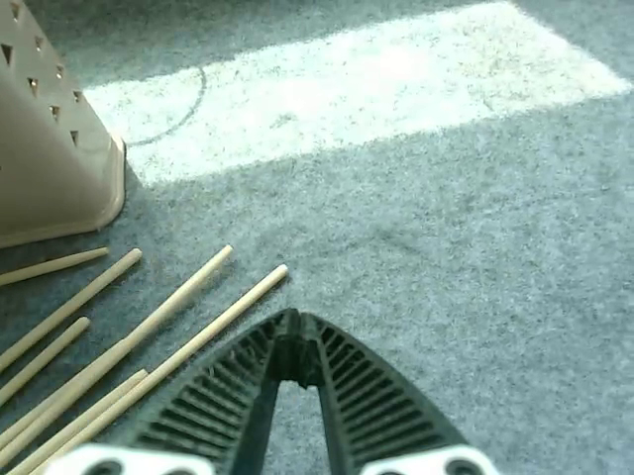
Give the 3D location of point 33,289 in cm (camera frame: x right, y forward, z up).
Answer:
(-14.8, 22.5, -2.6)

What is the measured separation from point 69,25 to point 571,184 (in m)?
0.355

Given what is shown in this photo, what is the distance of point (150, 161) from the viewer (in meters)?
0.264

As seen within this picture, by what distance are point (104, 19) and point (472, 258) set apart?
1.016 feet

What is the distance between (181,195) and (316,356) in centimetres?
16.9

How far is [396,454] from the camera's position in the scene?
0.258ft

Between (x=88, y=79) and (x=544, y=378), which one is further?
(x=88, y=79)

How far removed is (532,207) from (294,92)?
0.521 ft

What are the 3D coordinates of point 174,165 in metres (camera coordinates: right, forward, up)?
(-0.090, 0.261, 0.042)

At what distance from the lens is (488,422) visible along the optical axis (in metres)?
0.190

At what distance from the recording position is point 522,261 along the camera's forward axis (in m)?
0.225

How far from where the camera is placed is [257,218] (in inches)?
9.50

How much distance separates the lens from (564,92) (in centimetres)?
27.8

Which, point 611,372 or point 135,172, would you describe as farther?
point 135,172

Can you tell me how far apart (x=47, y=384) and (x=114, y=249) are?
0.070 metres

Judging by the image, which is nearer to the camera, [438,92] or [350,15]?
[438,92]

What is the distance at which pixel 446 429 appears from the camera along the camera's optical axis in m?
0.084

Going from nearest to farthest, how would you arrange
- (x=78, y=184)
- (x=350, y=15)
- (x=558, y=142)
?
(x=78, y=184), (x=558, y=142), (x=350, y=15)

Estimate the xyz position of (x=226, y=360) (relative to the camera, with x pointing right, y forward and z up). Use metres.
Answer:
(-0.024, 0.104, -0.028)

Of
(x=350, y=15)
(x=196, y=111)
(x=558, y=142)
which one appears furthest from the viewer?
(x=350, y=15)

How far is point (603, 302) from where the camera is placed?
0.214 metres

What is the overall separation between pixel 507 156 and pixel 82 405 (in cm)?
25.0

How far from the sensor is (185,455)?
77mm
